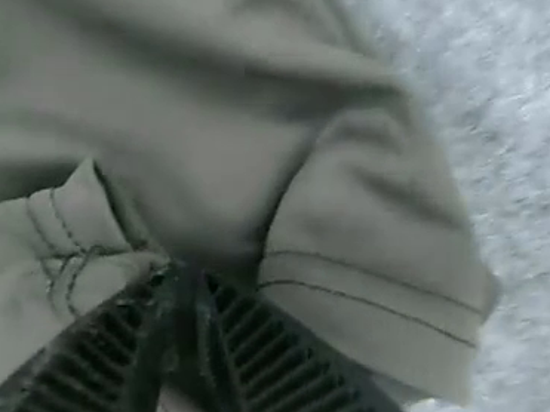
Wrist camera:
Looking through the camera, pixel x=537, y=306 is about 19 cm away.
Seen from the camera, pixel x=135, y=134 lies at a depth of 15 cm.
Of pixel x=408, y=344 and pixel x=538, y=239, the lower depth value goes to pixel x=408, y=344.
Pixel x=531, y=12 lies at a distance from pixel x=408, y=344 of about 8 cm.
As far as I can tell, pixel x=531, y=12 is 16 cm from the camera.
